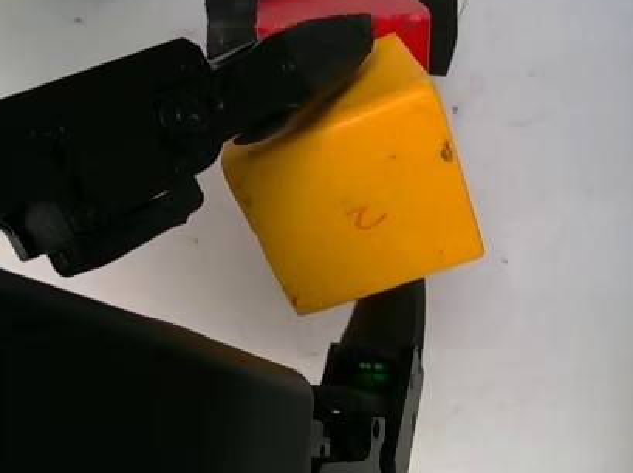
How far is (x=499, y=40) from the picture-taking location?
0.717ft

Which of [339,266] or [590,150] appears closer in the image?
[339,266]

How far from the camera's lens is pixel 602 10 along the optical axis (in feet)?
0.71

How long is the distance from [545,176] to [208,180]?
134 mm

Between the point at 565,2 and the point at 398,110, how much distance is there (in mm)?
127

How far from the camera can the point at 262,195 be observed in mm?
131

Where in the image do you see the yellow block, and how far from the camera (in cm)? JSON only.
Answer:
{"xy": [356, 203], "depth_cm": 13.2}

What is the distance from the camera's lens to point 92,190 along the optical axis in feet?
0.28

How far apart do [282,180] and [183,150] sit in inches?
1.50

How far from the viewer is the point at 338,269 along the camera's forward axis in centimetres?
14.2

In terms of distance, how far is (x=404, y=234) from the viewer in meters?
0.14

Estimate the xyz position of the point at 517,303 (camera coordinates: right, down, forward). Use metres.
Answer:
(0.090, 0.030, 0.283)

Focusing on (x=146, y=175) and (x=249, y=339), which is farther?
(x=249, y=339)

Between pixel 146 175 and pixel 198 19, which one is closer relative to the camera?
pixel 146 175

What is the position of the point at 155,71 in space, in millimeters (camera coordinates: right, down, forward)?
(-24, -25, 89)

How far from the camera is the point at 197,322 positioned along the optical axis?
277 mm

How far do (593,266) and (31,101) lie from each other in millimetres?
254

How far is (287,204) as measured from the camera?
13.2cm

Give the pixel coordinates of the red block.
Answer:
(349, 10)
